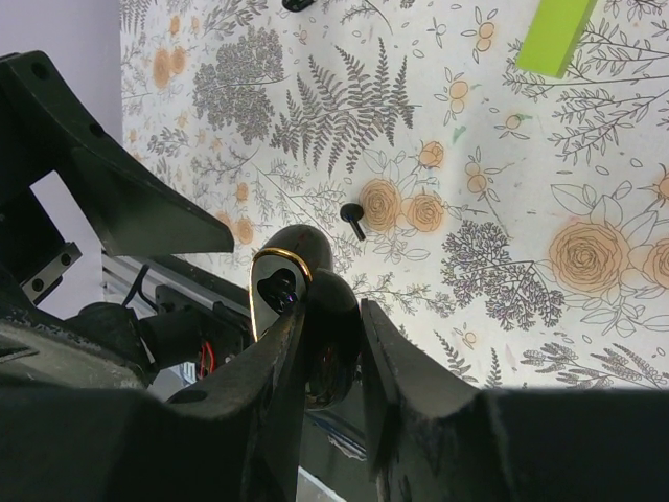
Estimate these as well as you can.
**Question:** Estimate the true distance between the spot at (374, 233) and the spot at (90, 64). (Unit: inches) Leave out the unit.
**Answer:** 22.7

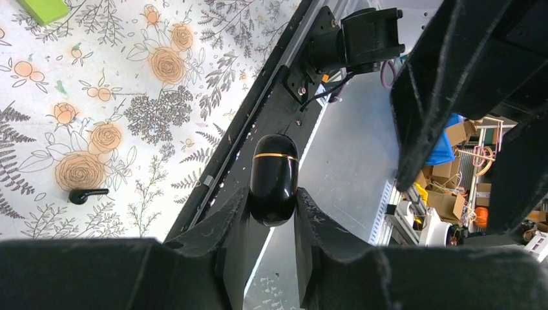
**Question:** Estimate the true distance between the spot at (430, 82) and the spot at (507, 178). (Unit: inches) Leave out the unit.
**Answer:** 2.6

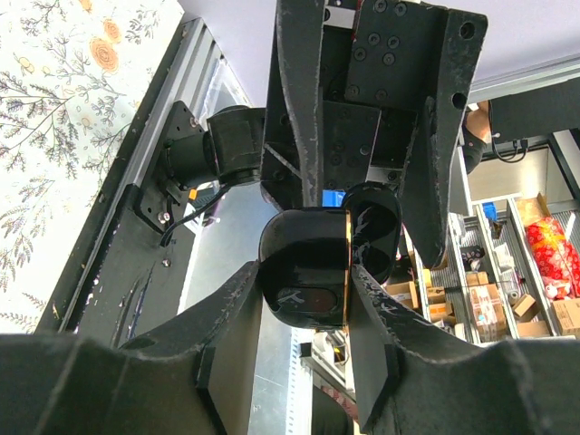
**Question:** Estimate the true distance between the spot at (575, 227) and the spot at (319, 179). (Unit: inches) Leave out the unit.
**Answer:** 184.9

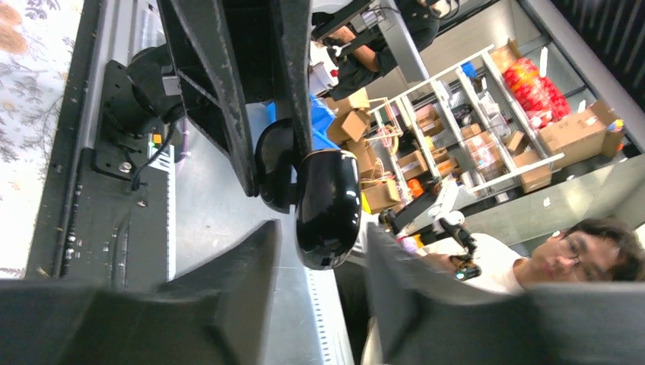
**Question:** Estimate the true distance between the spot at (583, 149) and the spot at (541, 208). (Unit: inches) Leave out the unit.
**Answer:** 32.6

